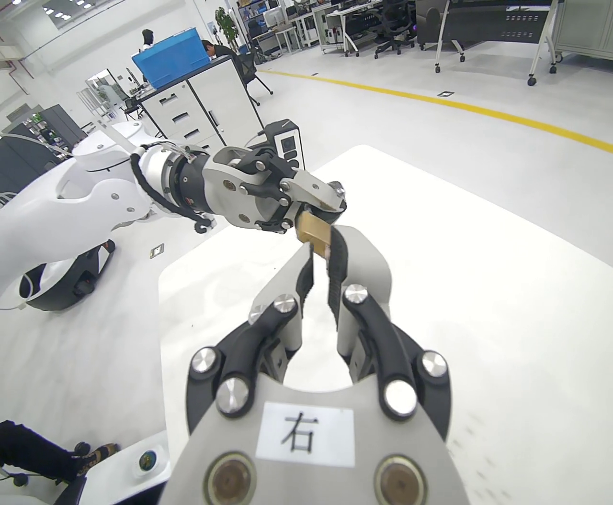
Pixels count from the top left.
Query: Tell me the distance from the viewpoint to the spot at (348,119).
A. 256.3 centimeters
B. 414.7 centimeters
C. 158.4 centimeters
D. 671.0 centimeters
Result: A.
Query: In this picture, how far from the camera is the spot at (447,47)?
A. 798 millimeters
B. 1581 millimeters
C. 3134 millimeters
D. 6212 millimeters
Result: C.
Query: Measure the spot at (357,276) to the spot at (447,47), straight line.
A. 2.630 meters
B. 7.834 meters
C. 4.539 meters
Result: C.
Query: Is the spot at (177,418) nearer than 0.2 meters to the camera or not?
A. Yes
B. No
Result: B.
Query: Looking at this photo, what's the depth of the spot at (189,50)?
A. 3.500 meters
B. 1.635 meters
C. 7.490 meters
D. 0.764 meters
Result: B.
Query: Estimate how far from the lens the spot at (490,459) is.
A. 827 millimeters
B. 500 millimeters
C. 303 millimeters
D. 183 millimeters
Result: D.
